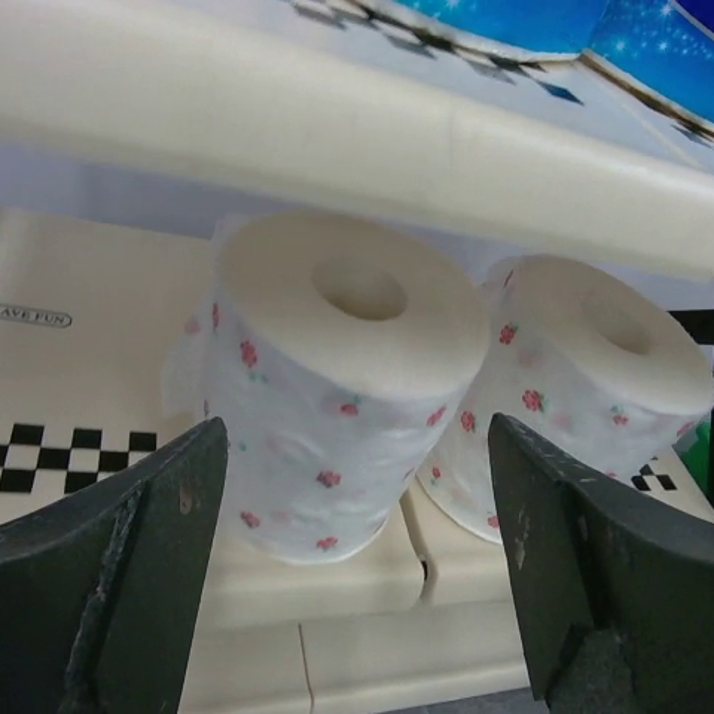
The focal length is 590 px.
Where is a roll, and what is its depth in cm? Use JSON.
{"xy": [347, 345], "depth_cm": 19.5}
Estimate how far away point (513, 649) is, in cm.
48.9
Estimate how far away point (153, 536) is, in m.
0.10
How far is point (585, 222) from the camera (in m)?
0.13
